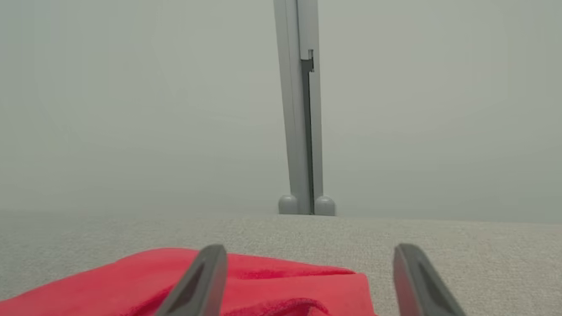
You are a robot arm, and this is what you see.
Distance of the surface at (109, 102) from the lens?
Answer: 823 mm or so.
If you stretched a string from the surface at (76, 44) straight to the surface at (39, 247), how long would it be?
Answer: Around 480 mm.
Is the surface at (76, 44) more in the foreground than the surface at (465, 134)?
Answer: no
